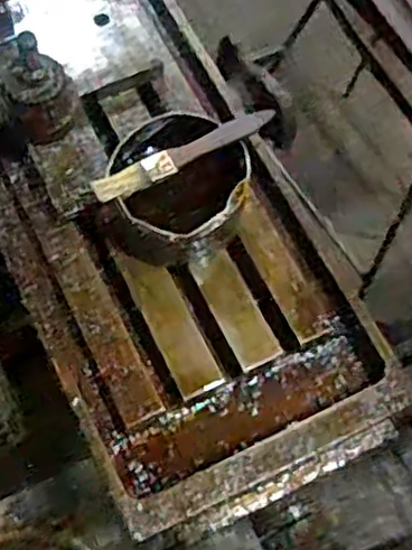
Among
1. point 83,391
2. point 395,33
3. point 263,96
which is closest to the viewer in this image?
point 83,391

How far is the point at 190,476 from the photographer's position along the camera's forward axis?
528 mm

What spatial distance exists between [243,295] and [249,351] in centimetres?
4.6

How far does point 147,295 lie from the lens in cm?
57.4

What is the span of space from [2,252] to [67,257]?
0.173 feet

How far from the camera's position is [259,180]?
63.1 centimetres

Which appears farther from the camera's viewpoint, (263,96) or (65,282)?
(263,96)

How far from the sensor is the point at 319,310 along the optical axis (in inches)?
23.34

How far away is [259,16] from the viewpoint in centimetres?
218.1

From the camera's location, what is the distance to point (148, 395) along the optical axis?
559 mm

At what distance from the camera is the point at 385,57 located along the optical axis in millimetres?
1103

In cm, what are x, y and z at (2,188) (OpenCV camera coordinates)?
(-16.8, -7.1, 59.6)

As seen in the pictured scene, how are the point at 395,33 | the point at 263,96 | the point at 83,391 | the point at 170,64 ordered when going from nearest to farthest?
the point at 83,391
the point at 170,64
the point at 263,96
the point at 395,33

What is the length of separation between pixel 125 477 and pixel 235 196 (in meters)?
0.224

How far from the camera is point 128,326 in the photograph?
0.575 m

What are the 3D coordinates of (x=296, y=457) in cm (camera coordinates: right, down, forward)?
(6.5, 13.3, 53.9)

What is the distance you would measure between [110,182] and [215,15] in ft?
5.905

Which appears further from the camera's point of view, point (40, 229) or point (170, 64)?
point (170, 64)

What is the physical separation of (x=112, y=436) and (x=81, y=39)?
34.3cm

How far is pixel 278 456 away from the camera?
0.538 meters

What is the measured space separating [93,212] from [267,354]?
0.584 feet

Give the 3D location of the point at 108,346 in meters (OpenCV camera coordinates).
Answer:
(-0.077, 0.056, 0.566)

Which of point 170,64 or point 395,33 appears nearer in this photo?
point 170,64
